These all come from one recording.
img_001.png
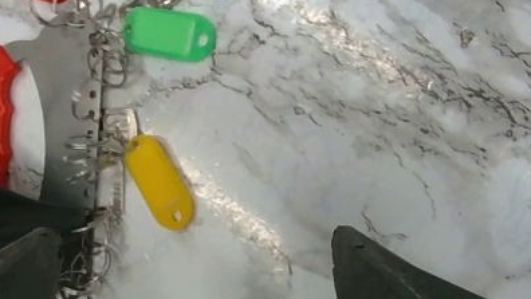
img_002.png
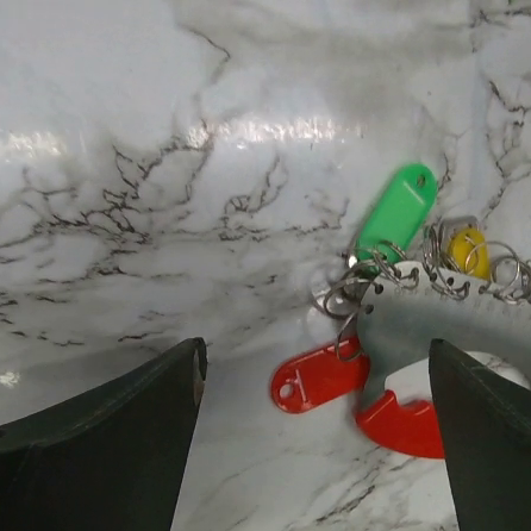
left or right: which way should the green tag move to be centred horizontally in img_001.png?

right

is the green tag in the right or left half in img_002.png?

right

